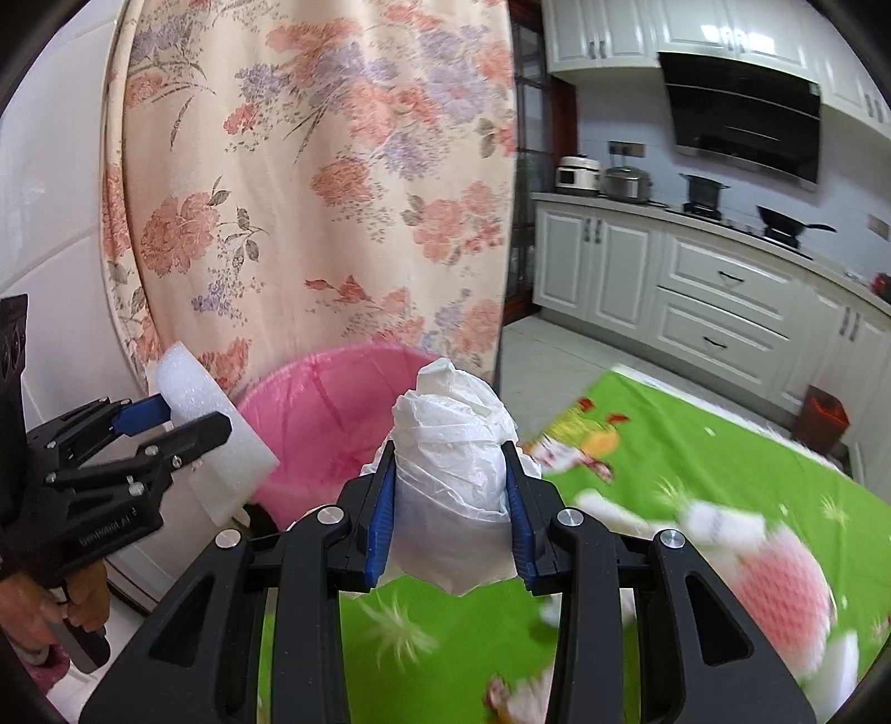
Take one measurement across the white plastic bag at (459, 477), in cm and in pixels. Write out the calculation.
Physical span: about 3.4 cm
Opposite edges: (397, 473), (504, 480)
Apparent span = sqrt((504 - 397)^2 + (480 - 473)^2) = 107 px
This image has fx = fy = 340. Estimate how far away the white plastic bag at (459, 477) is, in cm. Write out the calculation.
Depth = focal length * physical span / apparent span = 340 * 3.4 / 107 = 10.8 cm
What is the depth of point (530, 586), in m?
0.066
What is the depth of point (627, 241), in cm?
144.2
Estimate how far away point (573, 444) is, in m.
0.354
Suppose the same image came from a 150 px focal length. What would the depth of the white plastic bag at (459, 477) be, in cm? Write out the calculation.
Depth = focal length * physical span / apparent span = 150 * 3.4 / 107 = 4.8 cm
